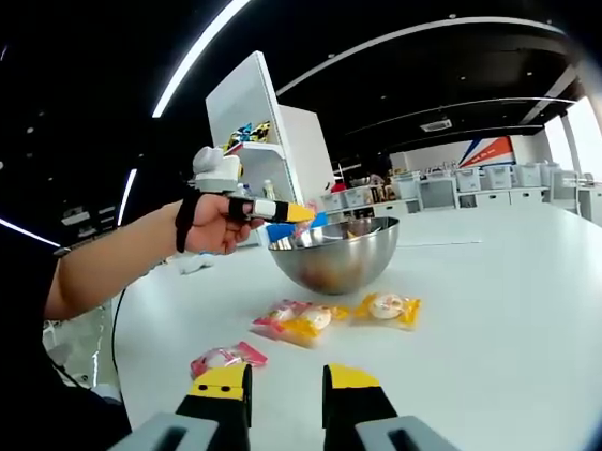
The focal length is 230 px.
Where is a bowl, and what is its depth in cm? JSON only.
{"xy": [334, 258], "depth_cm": 24.9}
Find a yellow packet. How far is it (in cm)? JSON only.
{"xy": [394, 310], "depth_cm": 21.1}
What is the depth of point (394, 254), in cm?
43.7
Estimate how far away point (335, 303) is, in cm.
29.7
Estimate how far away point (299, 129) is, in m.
3.08
